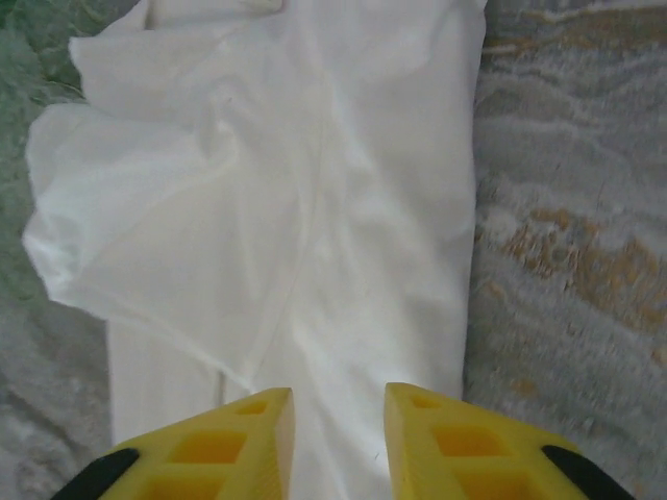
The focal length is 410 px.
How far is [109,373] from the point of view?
263mm

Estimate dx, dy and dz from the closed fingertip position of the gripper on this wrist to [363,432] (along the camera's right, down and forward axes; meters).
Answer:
(0.011, 0.039, 0.073)

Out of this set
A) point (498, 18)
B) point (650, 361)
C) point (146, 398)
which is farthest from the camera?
point (146, 398)

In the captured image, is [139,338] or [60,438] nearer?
[139,338]

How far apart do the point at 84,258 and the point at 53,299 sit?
5.4cm

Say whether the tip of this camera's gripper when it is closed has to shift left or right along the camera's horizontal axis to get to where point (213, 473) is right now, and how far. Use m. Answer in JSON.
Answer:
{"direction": "left", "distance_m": 0.019}

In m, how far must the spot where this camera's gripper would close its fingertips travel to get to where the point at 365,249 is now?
0.070

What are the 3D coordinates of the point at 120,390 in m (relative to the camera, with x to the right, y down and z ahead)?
(-0.137, 0.089, 0.257)

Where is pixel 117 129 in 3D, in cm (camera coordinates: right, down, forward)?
(-11.6, -6.5, 21.6)

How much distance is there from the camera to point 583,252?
0.148 m

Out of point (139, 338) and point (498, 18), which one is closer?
point (498, 18)

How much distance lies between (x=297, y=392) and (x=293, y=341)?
0.024 metres

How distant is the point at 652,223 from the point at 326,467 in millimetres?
167

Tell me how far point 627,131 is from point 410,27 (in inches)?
3.37

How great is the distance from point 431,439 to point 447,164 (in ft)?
0.332

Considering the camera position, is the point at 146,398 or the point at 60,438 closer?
the point at 146,398

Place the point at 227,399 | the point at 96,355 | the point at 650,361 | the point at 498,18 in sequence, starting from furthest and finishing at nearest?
the point at 96,355
the point at 227,399
the point at 498,18
the point at 650,361

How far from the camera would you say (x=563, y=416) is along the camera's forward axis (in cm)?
15.1

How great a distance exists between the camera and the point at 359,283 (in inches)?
6.11

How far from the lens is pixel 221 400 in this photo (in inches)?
8.59

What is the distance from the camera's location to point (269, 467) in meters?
0.066

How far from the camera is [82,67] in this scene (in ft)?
0.813

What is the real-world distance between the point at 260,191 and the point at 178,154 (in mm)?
50

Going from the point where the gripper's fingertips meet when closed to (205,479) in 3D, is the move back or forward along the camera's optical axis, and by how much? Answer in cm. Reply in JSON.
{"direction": "back", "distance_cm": 3.4}

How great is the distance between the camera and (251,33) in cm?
20.8

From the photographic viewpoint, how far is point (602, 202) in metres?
0.146

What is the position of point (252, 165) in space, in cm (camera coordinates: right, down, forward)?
(-4.1, -4.3, 20.3)
